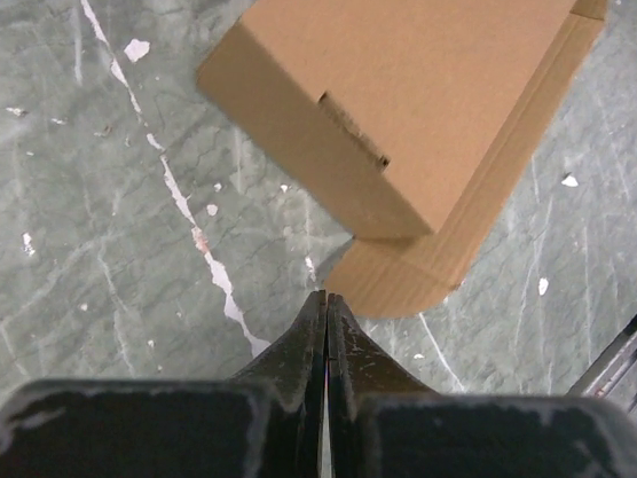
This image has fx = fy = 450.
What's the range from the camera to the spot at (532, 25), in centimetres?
Approximately 17.8cm
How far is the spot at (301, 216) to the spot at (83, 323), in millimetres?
Approximately 89mm
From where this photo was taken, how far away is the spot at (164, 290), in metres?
Approximately 0.160m
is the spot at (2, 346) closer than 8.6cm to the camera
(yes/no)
No
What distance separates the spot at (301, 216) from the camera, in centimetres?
Approximately 18.7cm
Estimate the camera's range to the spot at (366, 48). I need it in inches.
Approximately 5.6in
